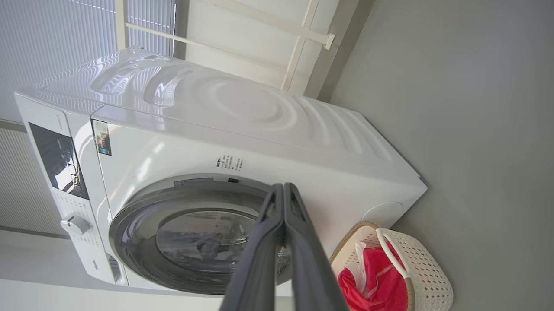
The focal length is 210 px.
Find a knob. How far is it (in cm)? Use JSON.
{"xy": [74, 225], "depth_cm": 48.1}
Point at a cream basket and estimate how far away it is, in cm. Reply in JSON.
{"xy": [428, 277], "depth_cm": 39.9}
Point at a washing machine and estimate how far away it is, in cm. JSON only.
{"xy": [242, 130], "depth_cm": 48.2}
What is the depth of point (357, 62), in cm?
108.6
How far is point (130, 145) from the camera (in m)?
0.383
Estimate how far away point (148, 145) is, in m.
0.384
